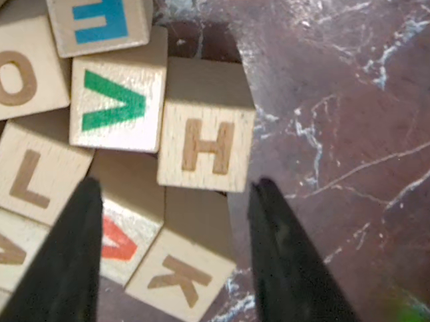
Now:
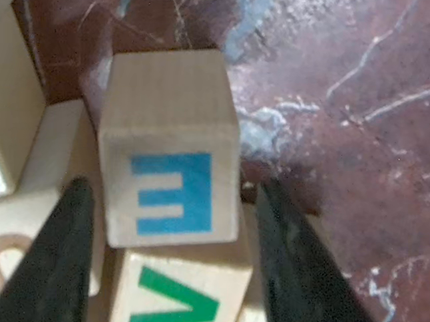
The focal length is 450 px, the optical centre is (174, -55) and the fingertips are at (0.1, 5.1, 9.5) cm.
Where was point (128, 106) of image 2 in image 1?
out of view
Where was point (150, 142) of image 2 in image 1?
out of view
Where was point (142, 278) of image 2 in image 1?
[86, 81]
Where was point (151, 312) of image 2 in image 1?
[97, 110]
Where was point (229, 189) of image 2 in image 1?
out of view
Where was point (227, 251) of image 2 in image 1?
[144, 53]
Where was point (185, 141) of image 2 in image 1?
out of view
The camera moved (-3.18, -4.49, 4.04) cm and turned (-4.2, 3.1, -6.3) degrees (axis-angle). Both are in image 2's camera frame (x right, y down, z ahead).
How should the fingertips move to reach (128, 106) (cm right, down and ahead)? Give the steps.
Same point in image 1: out of view, so can't triangulate
Estimated depth ≈ 9.9 cm
Right of the camera ≈ -1.0 cm
Down from the camera ≈ 3.3 cm
From the fingertips = (right, down, depth) − fingertips = (-1.0, 3.3, 9.9) − (0.1, 5.1, 9.5) = (-1.1, -1.8, 0.4) cm
Between the fingers? maybe
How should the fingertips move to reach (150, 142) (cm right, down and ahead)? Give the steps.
Same point in image 1: out of view, so can't triangulate
Estimated depth ≈ 9.3 cm
Right of the camera ≈ -0.5 cm
Down from the camera ≈ 3.8 cm
From the fingertips = (right, down, depth) − fingertips = (-0.5, 3.8, 9.3) − (0.1, 5.1, 9.5) = (-0.6, -1.3, -0.2) cm
Between the fingers? maybe
